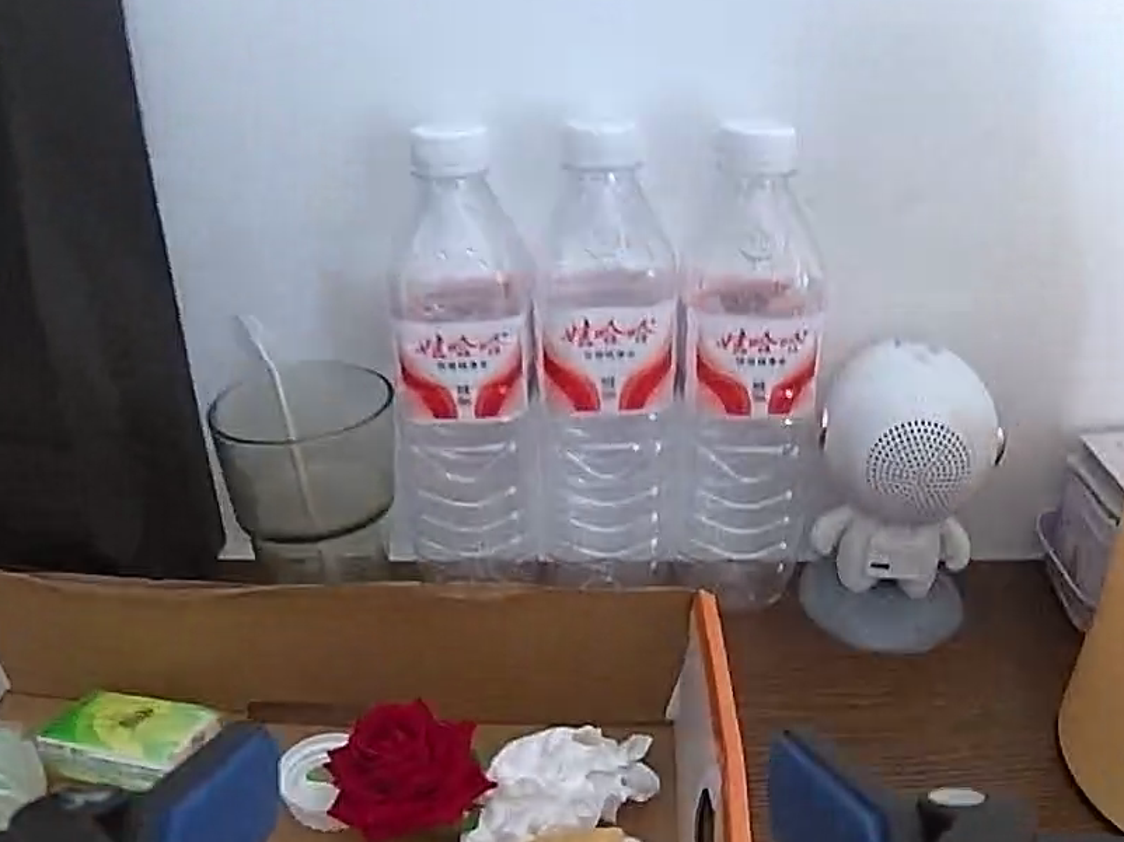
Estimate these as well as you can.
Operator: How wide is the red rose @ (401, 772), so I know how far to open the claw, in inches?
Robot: 2.1
